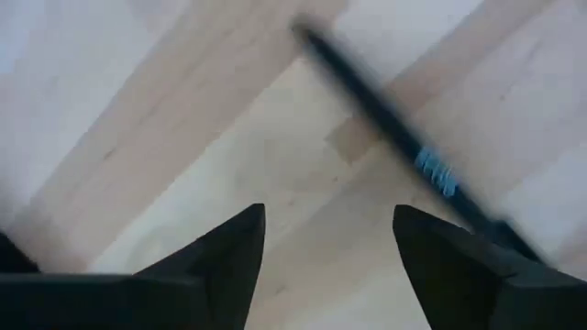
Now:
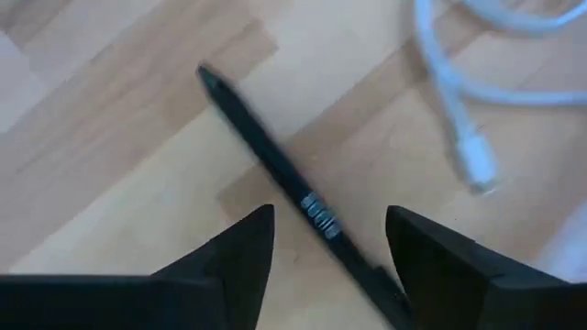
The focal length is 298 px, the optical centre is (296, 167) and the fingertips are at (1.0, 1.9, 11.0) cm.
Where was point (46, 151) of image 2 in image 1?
[158, 103]
